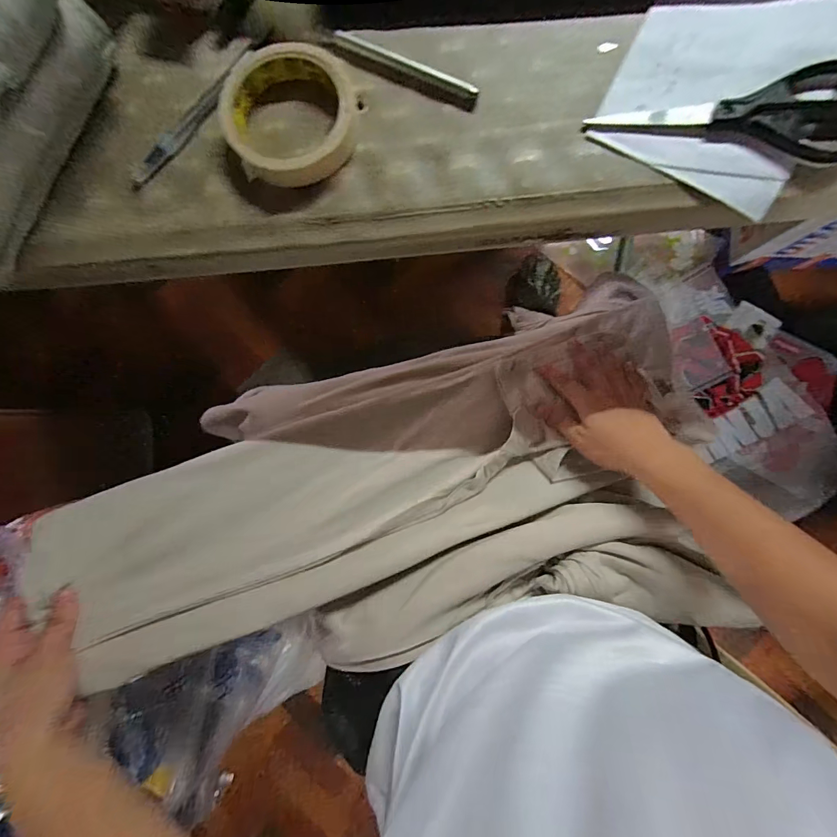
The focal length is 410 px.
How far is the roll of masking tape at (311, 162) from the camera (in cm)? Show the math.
Edges: (288, 42), (288, 188)
Real size parallel to the image plane ≈ 10.4 cm
Size in pixels = 188 − 42 = 146 px
Distance from the camera = focal length × real size / size in pixels = 410 × 10.4 / 146 = 29.2 cm
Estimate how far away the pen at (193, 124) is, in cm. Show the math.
Edges: (253, 42), (134, 190)
Real size parallel to the image plane ≈ 13.8 cm
Size in pixels = √((253 − 134)² + (190 − 42)²) = 190 px
Distance from the camera = focal length × real size / size in pixels = 410 × 13.8 / 190 = 29.8 cm
